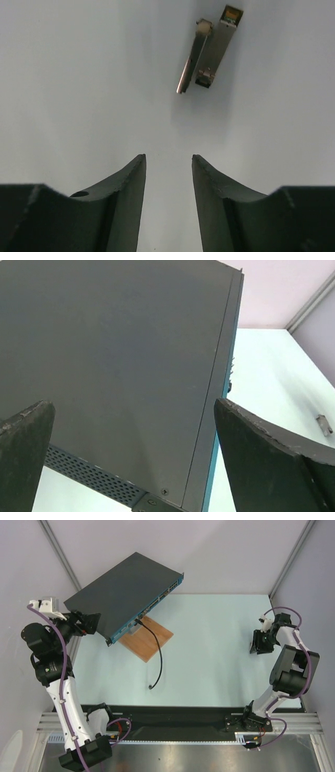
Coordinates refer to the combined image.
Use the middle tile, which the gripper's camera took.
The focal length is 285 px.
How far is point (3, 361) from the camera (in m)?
0.242
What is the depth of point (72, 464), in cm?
21.6
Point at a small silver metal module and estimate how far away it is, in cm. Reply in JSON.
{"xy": [321, 425], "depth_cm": 75.9}
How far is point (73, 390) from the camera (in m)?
0.243
